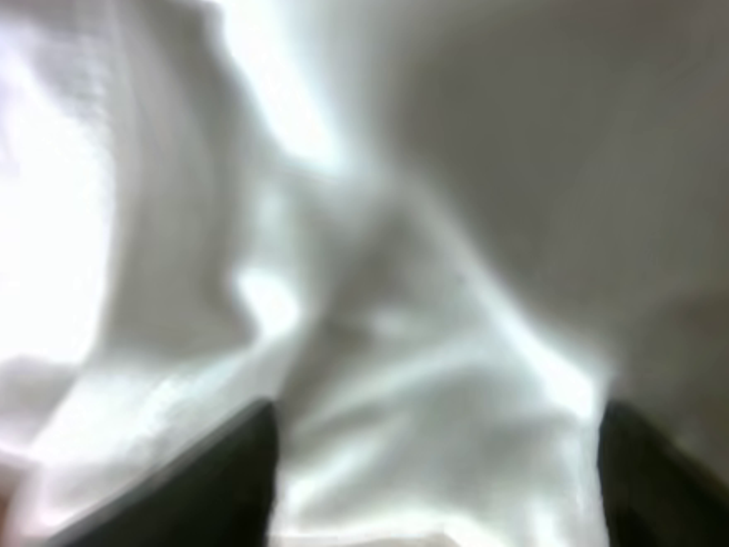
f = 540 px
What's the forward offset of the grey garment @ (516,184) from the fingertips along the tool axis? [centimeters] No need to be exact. 3 cm
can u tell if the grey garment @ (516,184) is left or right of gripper Right
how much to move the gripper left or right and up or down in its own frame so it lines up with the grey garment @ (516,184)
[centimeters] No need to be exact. Right 2 cm, then up 4 cm
